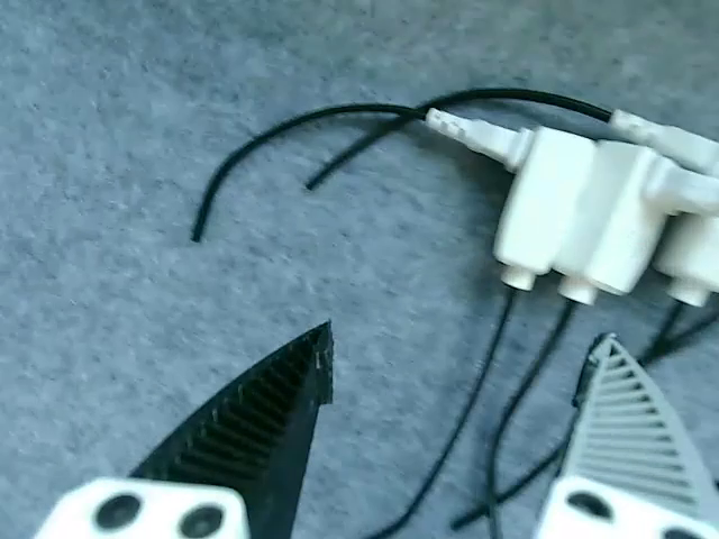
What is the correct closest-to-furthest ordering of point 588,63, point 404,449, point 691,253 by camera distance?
point 691,253 → point 588,63 → point 404,449

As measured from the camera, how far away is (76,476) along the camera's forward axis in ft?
0.825

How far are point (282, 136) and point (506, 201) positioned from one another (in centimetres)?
9.9

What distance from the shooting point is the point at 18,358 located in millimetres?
252

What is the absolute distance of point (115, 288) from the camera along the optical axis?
0.786 ft

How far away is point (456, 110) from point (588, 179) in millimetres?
62

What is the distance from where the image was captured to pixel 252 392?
0.105m

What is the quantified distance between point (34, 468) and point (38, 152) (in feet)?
0.516

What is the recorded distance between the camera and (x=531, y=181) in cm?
17.6

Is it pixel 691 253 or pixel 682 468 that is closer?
pixel 682 468

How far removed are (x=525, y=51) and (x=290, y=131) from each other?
10.1 centimetres

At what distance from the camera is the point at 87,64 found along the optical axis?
0.764ft

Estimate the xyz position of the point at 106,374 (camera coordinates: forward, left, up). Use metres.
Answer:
(0.244, 0.121, -0.050)

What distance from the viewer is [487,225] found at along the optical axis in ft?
0.688

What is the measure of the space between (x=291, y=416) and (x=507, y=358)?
0.133 meters

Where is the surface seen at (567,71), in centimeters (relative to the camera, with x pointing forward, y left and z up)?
(20.0, -8.2, 7.8)

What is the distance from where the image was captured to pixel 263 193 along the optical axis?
8.82 inches

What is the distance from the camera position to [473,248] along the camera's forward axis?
0.211 m

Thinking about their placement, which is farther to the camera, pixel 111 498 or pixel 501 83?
pixel 501 83

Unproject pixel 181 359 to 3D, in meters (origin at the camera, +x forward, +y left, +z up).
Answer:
(0.237, 0.082, -0.042)

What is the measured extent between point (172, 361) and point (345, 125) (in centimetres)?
13.4

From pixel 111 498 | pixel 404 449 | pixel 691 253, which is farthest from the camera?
pixel 404 449
